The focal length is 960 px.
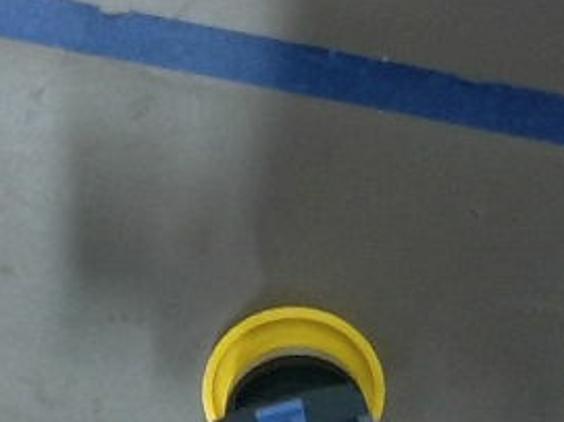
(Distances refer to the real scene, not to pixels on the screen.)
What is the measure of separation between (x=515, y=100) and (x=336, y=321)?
59 mm

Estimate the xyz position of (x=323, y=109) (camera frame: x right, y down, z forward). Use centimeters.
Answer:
(0.8, -2.1, 19.9)

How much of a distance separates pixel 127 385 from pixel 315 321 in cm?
4.4

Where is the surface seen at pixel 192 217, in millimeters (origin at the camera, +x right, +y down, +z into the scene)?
(-19, 1, 203)

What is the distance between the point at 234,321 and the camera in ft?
0.69

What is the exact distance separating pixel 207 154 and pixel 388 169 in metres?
0.04

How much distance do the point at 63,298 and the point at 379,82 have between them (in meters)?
0.08

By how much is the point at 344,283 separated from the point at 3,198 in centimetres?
7.5

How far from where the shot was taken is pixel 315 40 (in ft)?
0.64

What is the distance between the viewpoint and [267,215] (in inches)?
8.02

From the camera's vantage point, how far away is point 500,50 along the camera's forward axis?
19.8 centimetres

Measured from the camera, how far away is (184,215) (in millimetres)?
203

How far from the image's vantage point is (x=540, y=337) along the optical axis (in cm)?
21.4

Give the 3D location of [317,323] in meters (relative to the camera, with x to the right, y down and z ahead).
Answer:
(0.007, 0.024, 0.208)

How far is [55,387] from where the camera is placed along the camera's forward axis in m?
0.21

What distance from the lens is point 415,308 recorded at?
21.1cm

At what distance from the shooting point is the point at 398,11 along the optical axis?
19.4 centimetres

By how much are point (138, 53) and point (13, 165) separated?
0.116 ft
